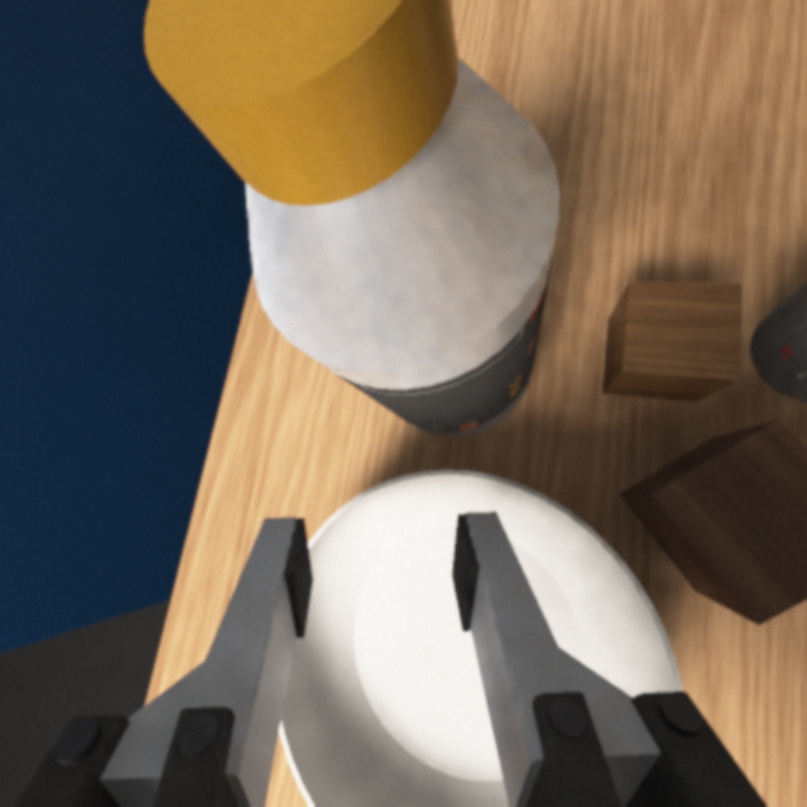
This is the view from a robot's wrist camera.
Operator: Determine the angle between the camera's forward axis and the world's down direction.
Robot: approx. 19°
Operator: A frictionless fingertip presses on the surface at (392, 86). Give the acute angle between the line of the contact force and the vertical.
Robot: approx. 90°
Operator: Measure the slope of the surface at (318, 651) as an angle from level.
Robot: approx. 44°
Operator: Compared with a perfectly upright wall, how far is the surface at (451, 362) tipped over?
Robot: approx. 1°
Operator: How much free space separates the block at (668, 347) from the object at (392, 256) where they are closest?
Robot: approx. 22 millimetres
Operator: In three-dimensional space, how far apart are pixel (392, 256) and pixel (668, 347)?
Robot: approx. 92 millimetres
